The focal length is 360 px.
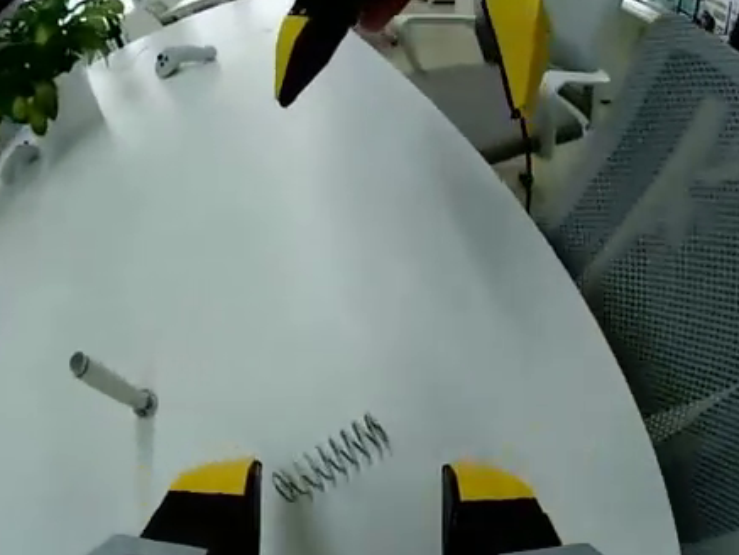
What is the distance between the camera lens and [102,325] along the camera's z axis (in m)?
0.196

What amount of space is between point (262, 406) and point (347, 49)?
0.470 metres

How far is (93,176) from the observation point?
32.9cm

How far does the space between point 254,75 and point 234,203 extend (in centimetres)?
28.2

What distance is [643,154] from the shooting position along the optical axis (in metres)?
0.145

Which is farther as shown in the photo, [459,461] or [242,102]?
[242,102]

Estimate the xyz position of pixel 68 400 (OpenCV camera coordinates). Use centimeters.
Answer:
(-19.9, 7.7, 16.4)

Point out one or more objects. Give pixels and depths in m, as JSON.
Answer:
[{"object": "desk", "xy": [332, 220], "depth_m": 0.226}, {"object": "spring", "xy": [328, 459], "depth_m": 0.142}]

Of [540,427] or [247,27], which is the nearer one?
[540,427]

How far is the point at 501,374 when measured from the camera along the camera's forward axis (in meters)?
0.157

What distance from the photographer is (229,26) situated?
2.356ft

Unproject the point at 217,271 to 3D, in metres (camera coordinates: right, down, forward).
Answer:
(-0.096, -0.005, 0.211)

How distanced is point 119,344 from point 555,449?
0.254 m

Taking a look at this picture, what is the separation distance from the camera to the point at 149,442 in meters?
0.148

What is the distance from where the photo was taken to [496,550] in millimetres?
58

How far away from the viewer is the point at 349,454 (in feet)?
0.467

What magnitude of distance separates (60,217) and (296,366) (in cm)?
36.3
